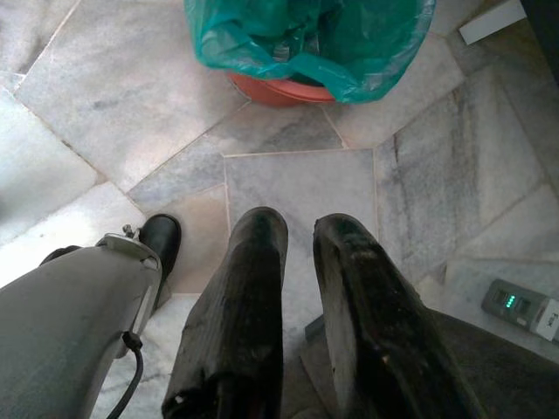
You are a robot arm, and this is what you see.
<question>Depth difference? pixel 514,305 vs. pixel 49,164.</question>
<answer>4.6 inches.</answer>
